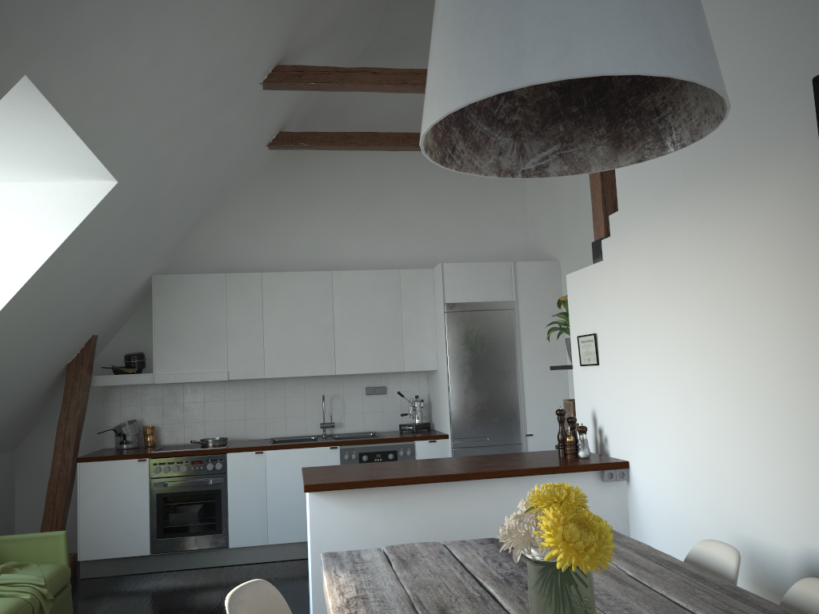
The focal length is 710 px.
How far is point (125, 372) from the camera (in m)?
6.00
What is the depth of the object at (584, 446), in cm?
392.9
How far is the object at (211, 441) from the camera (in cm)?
597.4
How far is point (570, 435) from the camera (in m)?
4.02
